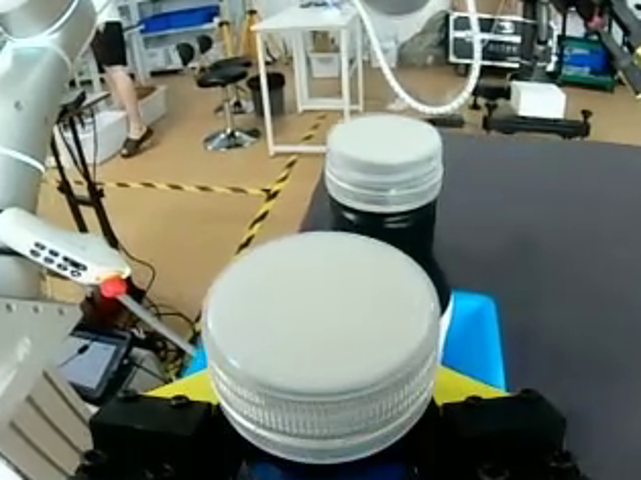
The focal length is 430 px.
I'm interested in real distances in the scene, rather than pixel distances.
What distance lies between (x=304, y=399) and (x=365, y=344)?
0.045ft

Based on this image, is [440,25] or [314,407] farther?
[440,25]

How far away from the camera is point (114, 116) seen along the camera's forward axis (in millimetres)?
2477

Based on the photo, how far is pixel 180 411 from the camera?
0.280 ft

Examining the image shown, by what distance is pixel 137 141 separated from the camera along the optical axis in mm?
2595

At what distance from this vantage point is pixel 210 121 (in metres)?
2.90

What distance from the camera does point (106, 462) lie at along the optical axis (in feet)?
0.23

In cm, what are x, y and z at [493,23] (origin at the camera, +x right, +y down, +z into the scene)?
(138.8, -174.6, 296.5)

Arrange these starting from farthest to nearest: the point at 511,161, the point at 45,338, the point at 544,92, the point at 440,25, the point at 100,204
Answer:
1. the point at 440,25
2. the point at 544,92
3. the point at 100,204
4. the point at 511,161
5. the point at 45,338

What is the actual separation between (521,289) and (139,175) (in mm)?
2344

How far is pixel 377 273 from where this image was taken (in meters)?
0.08

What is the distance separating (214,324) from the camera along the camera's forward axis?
75mm

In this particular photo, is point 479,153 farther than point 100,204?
No

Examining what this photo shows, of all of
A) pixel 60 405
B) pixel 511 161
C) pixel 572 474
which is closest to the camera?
pixel 572 474

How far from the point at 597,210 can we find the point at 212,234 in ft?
5.11

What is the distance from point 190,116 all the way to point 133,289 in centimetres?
196.4

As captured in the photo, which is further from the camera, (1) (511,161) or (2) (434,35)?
(2) (434,35)

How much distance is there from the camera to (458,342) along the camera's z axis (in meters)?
0.26

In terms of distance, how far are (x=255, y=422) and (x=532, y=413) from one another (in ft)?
0.18

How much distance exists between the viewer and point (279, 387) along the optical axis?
6.6cm

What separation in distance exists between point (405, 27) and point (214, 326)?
4182 millimetres

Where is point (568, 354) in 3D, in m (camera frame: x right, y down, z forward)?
(0.193, 0.094, 0.290)

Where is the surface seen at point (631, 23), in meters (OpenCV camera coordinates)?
(0.251, -0.173, 0.248)
